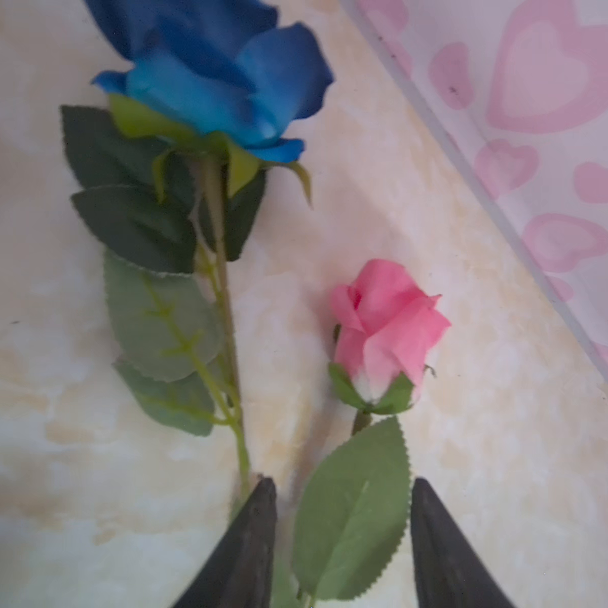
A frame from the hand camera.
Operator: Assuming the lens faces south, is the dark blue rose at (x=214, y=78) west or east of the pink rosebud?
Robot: east
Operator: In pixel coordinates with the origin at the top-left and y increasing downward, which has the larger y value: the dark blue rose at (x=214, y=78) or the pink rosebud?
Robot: the pink rosebud
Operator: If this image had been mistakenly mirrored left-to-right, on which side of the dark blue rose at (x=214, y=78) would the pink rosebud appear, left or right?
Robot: left
